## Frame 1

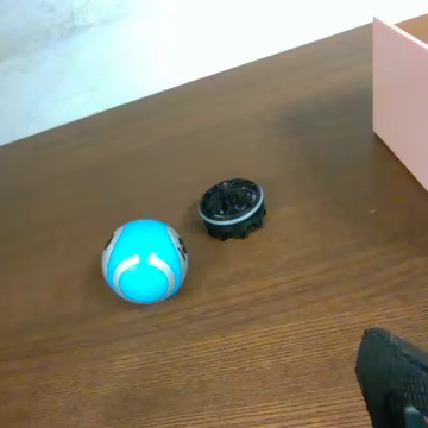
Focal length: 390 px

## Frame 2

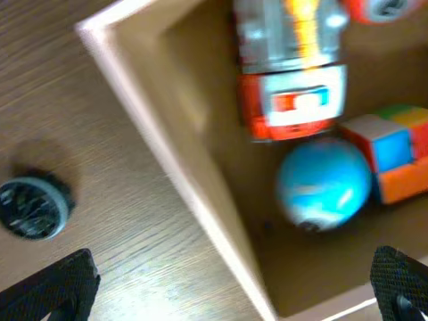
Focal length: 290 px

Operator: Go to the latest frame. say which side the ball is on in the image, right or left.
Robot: Right.
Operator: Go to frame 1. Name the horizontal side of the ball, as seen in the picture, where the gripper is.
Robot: Right.
